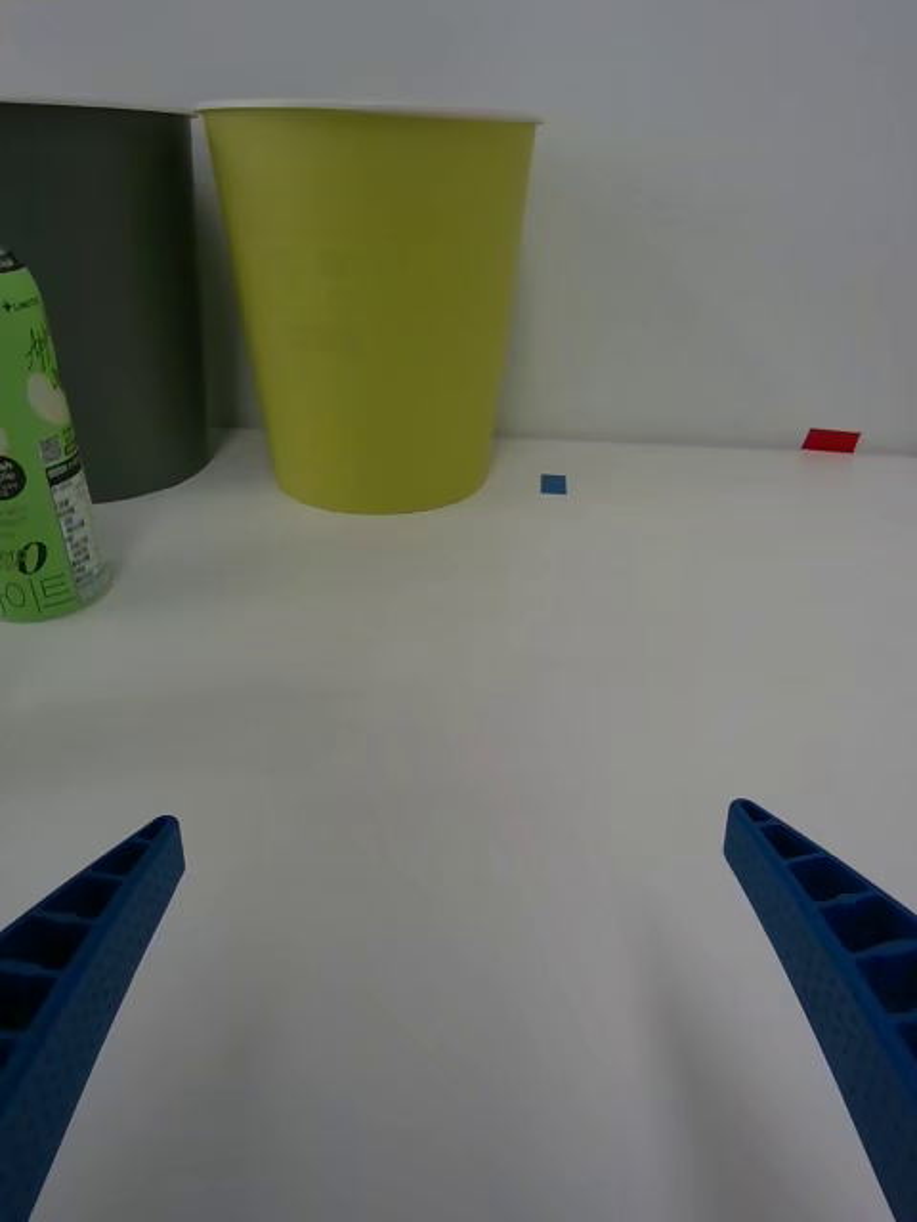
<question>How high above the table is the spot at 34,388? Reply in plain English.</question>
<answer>The spot at 34,388 is 11.5 centimetres above the table.</answer>
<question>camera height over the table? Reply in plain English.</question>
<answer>The camera is 20.9 centimetres above the table.</answer>
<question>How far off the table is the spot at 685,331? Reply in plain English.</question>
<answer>The spot at 685,331 is 9.3 centimetres above the table.</answer>
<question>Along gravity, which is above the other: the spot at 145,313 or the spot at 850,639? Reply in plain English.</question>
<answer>The one that's higher is the spot at 145,313.</answer>
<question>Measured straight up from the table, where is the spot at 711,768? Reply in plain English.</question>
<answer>Measured up from the table, the spot at 711,768 is at 0.0 centimetres.</answer>
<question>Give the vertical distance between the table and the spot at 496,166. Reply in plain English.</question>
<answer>The spot at 496,166 is 20.4 centimetres above the table.</answer>
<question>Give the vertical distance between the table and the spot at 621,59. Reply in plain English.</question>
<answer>The spot at 621,59 is 26.7 centimetres above the table.</answer>
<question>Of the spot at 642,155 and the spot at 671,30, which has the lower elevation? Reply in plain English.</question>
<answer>Of the spot at 642,155 and the spot at 671,30, the spot at 642,155 is lower.</answer>
